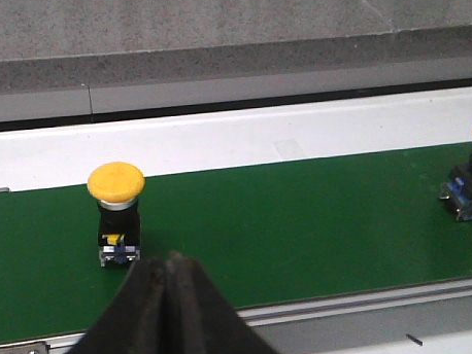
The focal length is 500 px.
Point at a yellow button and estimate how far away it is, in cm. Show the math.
Location: (115, 182)
Endpoints: (88, 182), (143, 182)
Size in pixels = 143 - 88 = 55 px
Physical size ≈ 3.8 cm
Depth = focal length × physical size / size in pixels = 500 × 3.8 / 55 = 34.5 cm
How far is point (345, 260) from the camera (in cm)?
37.3
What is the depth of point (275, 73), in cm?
63.5
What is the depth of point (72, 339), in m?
0.33
